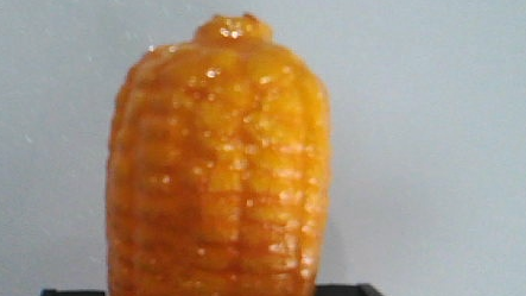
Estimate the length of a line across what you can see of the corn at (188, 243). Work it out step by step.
True size ≈ 3.7 cm
Endpoints: (108, 243), (322, 243)
Apparent size = 322 - 108 = 214 px
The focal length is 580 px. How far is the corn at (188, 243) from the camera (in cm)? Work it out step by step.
Depth = focal length · true size / apparent size = 580 · 3.7 / 214 = 10.0 cm
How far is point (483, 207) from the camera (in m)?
0.167
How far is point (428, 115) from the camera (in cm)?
16.7
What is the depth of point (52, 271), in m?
0.167
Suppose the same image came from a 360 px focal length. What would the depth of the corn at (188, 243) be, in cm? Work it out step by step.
Depth = focal length · true size / apparent size = 360 · 3.7 / 214 = 6.2 cm
